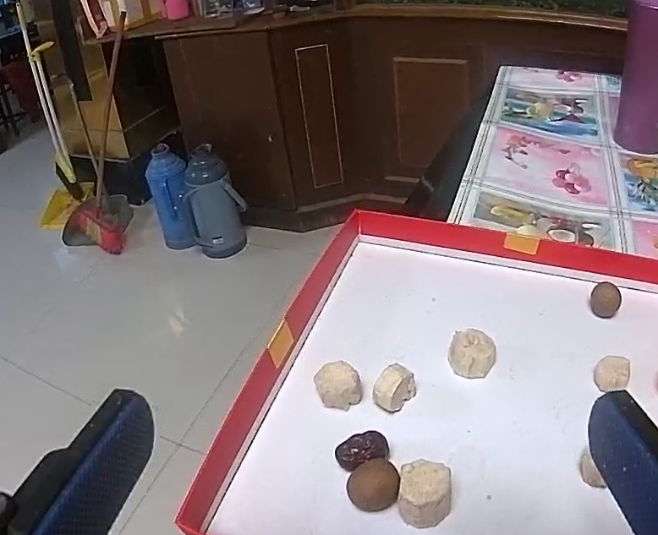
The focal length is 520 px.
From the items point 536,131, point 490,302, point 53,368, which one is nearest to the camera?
point 490,302

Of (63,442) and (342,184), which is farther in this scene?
(342,184)

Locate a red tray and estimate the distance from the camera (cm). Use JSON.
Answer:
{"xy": [293, 322], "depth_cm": 31.1}

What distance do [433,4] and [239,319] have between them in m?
1.073

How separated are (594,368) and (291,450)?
0.607ft

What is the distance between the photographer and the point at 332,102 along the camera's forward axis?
5.222 feet

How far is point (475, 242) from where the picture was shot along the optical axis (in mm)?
368

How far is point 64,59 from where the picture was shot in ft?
6.044

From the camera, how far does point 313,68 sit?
4.940 feet

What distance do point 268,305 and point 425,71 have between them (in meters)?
0.839

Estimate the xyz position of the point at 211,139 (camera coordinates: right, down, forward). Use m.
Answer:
(-0.409, -0.433, 1.724)

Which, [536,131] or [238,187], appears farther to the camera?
[238,187]

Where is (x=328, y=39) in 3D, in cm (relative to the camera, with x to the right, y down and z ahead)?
(-1.0, -68.5, 146.6)

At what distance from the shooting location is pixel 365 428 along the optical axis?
0.270m

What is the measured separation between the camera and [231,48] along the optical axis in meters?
1.470

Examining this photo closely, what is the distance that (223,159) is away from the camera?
1754 millimetres

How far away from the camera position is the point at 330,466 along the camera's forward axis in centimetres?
25.4

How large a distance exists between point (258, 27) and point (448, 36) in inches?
21.69
